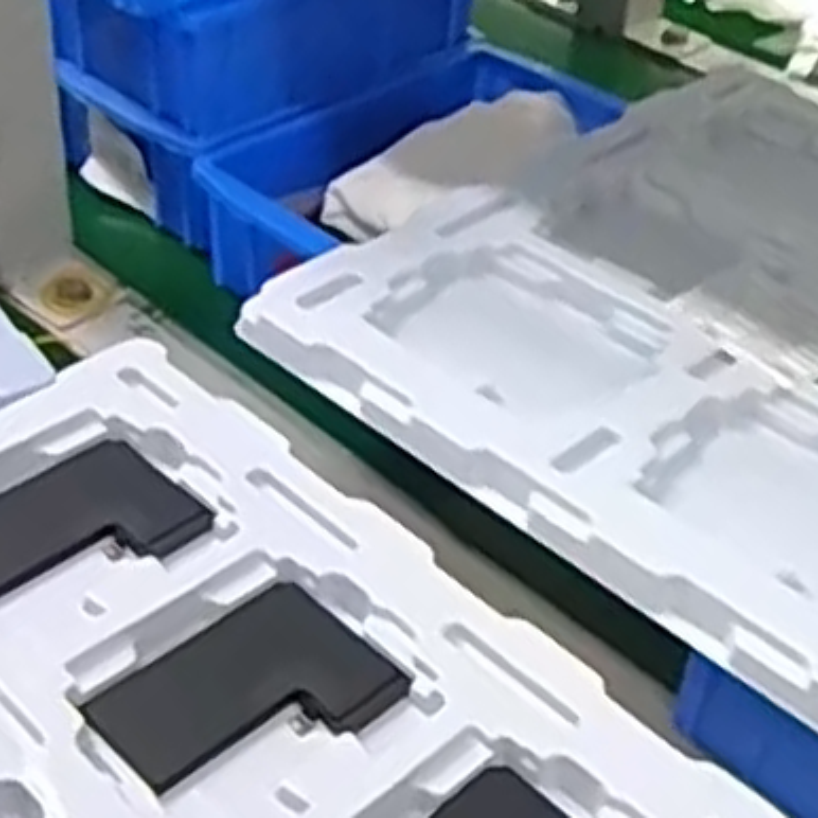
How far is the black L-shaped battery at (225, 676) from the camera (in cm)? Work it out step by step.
Endpoints: (133, 770), (355, 633)
Real span ≈ 7.7 cm
Apparent span = √((355 - 133)² + (770 - 633)²) = 261 px
Focal length ≈ 1380 px
Distance = focal length × real span / apparent span = 1380 × 7.7 / 261 = 40.7 cm
